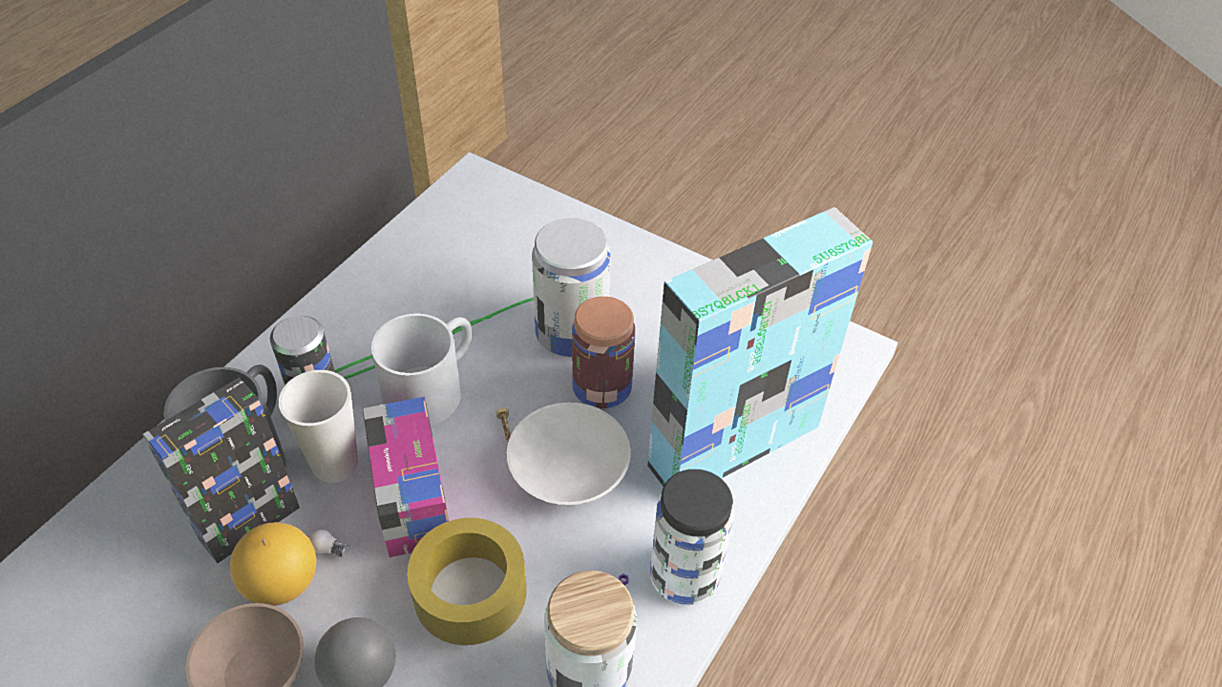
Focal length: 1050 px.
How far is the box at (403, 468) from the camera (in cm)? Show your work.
Actual span ≈ 14.4 cm
Opposite edges: (391, 402), (418, 542)
Span in pixels = √((418 - 391)² + (542 - 402)²) = 143 px
Distance = focal length · actual span / span in pixels = 1050 · 14.4 / 143 = 105.7 cm
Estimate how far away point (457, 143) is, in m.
2.48
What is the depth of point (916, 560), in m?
1.91
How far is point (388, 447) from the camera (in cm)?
103.9
